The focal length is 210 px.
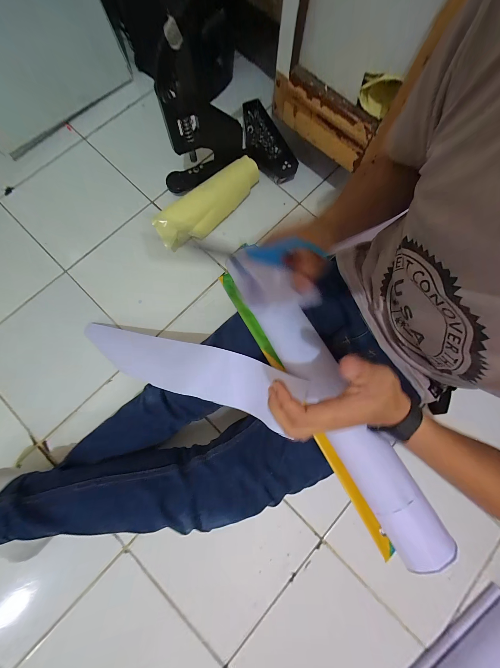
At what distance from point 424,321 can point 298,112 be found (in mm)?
555

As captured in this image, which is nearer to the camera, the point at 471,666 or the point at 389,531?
the point at 389,531

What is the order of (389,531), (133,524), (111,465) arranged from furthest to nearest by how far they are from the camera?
(111,465) > (133,524) > (389,531)

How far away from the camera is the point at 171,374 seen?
0.40m

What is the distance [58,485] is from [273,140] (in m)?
0.94

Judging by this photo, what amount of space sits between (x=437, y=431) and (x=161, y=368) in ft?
1.42

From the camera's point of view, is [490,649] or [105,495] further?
[490,649]

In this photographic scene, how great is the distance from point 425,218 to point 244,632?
2.557ft

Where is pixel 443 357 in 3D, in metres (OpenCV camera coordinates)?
(0.232, 0.028, 0.256)

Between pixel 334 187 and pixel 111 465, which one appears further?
pixel 334 187

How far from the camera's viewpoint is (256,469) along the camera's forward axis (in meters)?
0.32

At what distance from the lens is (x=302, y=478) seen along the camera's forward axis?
336 mm

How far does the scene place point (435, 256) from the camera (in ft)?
0.73

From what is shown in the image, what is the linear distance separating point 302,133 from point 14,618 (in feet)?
4.07

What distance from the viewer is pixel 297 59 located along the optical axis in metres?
0.47

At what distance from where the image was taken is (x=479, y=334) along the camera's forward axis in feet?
0.66

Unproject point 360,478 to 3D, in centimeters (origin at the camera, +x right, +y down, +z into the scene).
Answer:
(16.7, 21.7, 32.1)

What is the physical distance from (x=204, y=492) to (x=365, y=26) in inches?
37.44

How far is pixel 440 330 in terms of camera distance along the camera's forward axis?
0.24 meters

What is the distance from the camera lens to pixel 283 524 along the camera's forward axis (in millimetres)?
485

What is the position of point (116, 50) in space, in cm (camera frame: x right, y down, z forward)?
(-41.0, -87.0, 65.4)

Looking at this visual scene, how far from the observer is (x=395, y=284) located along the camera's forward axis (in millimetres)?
303

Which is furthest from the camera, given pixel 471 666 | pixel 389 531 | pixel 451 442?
pixel 471 666
